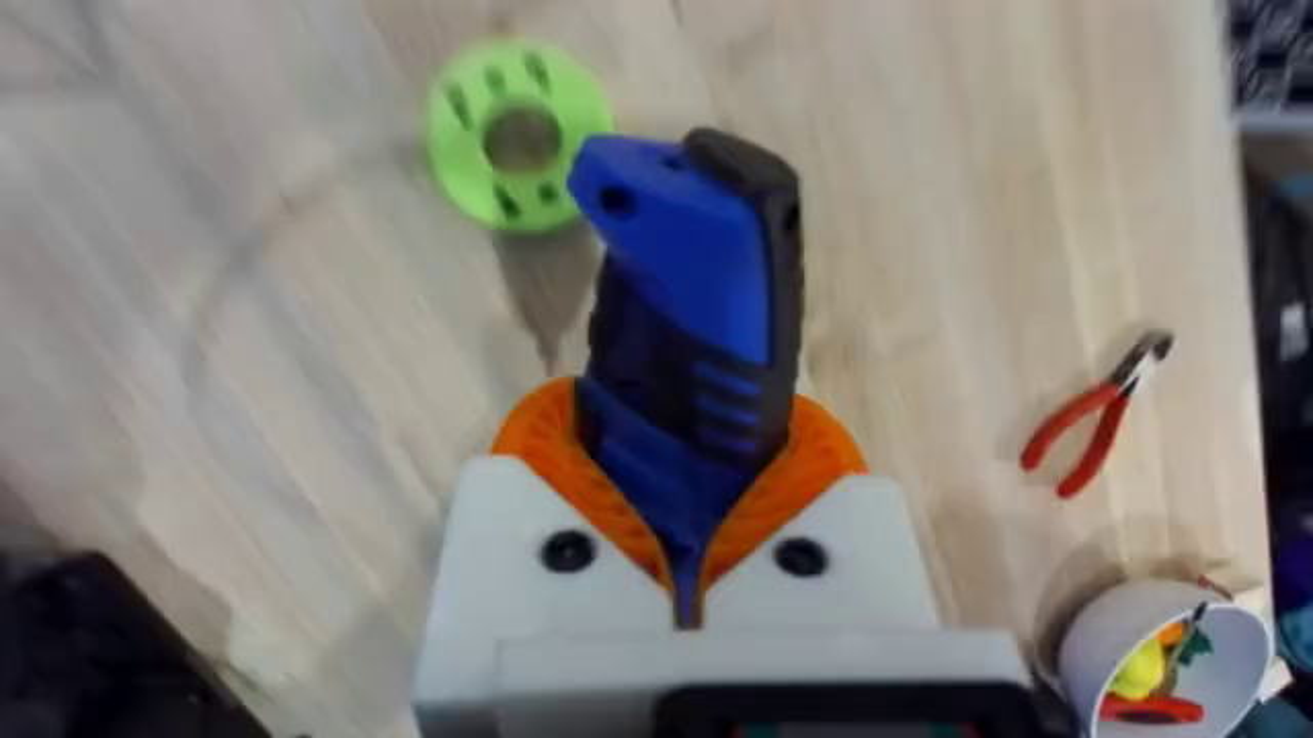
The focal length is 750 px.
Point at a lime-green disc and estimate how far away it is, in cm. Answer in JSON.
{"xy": [518, 101], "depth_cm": 35.0}
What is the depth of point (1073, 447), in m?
0.528
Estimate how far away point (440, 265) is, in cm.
38.1
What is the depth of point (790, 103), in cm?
40.3
